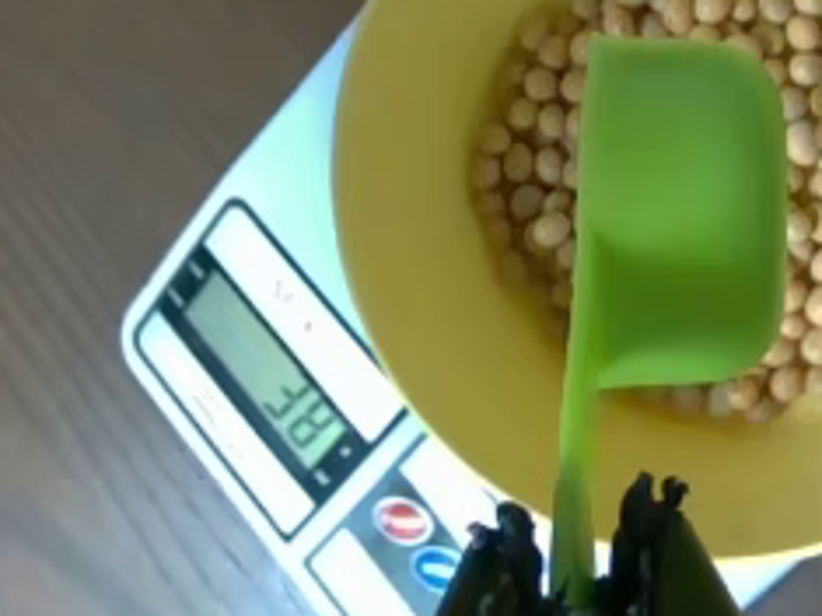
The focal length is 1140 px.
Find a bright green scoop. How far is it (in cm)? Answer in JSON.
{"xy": [680, 145], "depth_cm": 12.7}
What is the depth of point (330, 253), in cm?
26.1
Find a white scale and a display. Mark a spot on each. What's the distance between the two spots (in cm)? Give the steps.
White scale: at (362, 498), depth ≈ 26.7 cm
Display: at (236, 337), depth ≈ 27.9 cm
Gap across the image ≈ 4.9 cm
Depth gap = 27.9 − 26.7 = 1.2 cm
Straight-line distance = √(gap across the image² + depth gap²) = √(4.9² + 1.2²) = 5.0 cm
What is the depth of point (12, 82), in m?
0.322
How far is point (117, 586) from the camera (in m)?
0.314
